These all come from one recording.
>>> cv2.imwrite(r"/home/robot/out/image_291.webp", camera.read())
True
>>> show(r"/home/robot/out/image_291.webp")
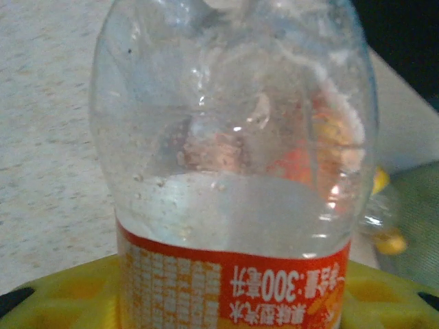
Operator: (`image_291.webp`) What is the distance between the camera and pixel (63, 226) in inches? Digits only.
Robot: 7.3
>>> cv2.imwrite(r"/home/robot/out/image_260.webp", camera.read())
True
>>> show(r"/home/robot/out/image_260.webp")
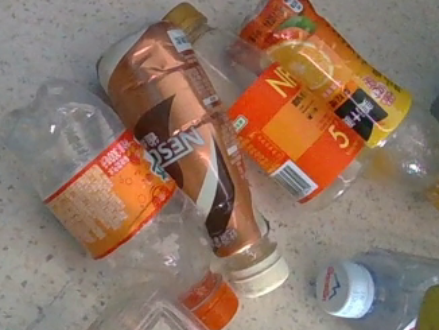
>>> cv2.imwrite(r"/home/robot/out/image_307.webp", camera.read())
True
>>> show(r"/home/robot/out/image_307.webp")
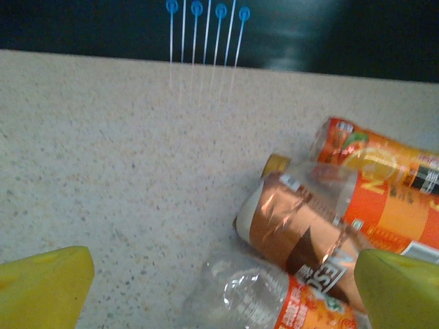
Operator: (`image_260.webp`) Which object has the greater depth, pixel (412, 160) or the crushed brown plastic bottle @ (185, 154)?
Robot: pixel (412, 160)
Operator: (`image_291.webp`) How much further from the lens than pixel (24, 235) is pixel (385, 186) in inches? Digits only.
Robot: 4.2
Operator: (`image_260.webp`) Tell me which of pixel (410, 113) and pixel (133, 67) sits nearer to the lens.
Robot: pixel (133, 67)
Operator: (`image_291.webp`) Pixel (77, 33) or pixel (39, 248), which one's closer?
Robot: pixel (39, 248)
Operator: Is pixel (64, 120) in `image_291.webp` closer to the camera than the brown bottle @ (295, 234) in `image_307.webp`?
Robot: no
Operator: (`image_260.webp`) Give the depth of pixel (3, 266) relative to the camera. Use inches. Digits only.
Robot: 10.4
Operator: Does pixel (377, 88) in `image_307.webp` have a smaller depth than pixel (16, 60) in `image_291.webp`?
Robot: no
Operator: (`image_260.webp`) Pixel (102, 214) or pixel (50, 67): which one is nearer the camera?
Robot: pixel (102, 214)
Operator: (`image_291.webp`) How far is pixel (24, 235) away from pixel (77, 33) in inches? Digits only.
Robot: 6.6
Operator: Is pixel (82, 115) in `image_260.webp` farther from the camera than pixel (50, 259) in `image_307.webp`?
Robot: yes
